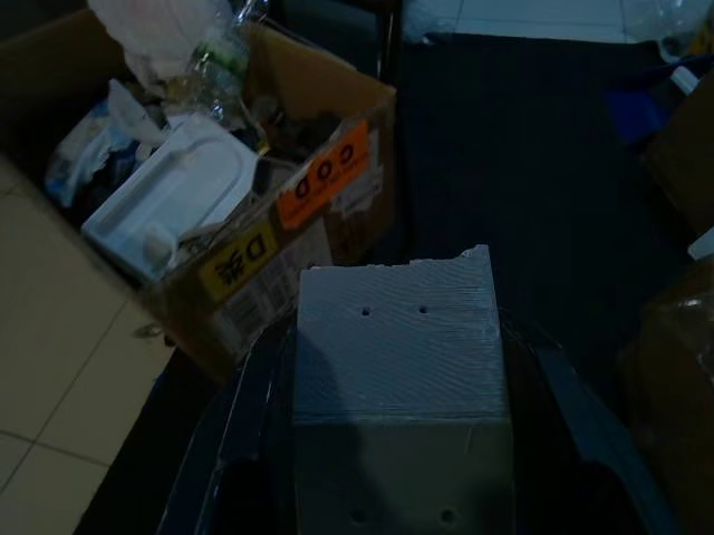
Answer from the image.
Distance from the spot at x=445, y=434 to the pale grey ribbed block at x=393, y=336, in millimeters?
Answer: 21 mm
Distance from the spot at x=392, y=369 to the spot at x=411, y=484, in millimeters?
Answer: 21 mm
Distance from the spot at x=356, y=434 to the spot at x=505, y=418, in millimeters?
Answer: 27 mm
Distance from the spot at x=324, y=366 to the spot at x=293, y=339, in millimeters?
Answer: 10 mm
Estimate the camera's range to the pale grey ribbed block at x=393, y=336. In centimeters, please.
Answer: 9.2 cm
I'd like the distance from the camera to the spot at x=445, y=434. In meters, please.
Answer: 0.081 m
